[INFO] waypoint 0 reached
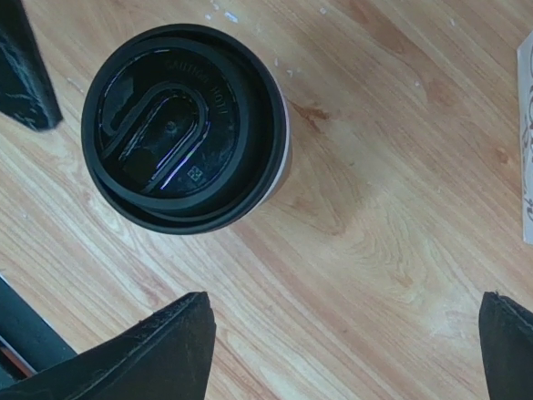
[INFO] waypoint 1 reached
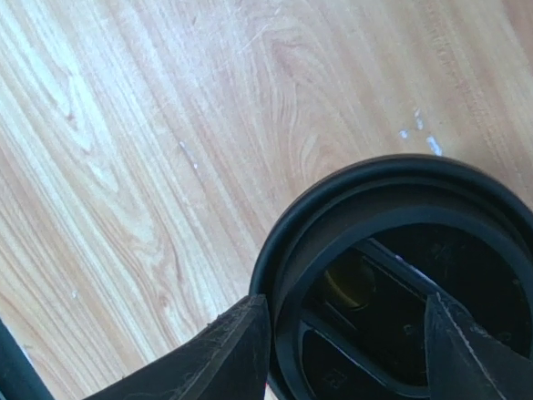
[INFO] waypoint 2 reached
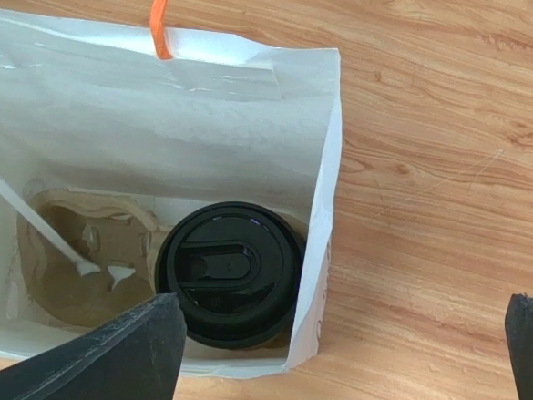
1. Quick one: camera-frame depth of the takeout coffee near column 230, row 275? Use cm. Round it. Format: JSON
{"result_cm": 34}
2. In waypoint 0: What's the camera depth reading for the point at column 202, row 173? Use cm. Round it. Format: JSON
{"result_cm": 24}
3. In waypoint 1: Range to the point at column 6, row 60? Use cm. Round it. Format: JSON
{"result_cm": 26}
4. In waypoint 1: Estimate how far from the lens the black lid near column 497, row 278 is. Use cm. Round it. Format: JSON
{"result_cm": 14}
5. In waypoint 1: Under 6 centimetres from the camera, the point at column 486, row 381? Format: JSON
{"result": false}
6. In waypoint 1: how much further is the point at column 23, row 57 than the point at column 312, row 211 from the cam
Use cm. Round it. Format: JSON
{"result_cm": 10}
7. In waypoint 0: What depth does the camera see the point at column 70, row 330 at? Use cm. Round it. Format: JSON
{"result_cm": 37}
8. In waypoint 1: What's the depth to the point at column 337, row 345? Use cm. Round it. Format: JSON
{"result_cm": 15}
